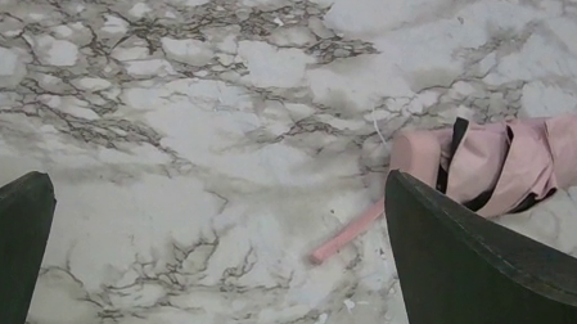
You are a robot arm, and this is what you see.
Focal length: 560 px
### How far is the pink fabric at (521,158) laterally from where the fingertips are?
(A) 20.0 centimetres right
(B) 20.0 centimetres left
(A)

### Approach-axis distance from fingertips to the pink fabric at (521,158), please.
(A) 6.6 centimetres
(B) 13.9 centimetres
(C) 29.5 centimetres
(B)

